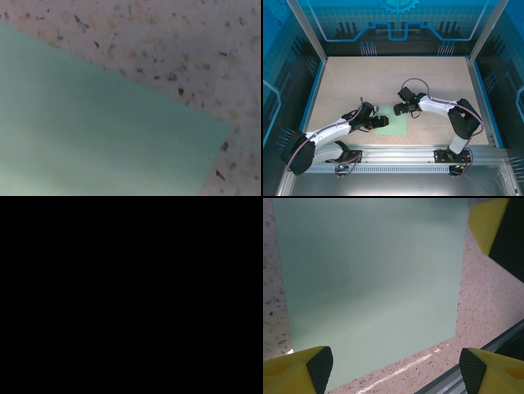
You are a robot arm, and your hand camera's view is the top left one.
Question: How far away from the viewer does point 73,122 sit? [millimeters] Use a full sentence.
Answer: Point 73,122 lies at roughly 130 millimeters from the camera.

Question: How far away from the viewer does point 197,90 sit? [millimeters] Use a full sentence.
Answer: Point 197,90 lies at roughly 124 millimeters from the camera.

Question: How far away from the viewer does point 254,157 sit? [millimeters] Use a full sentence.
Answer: Point 254,157 lies at roughly 124 millimeters from the camera.

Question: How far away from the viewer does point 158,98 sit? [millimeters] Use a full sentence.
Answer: Point 158,98 lies at roughly 126 millimeters from the camera.

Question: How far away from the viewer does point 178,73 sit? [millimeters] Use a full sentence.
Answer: Point 178,73 lies at roughly 124 millimeters from the camera.

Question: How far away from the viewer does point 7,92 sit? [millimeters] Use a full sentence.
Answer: Point 7,92 lies at roughly 131 millimeters from the camera.

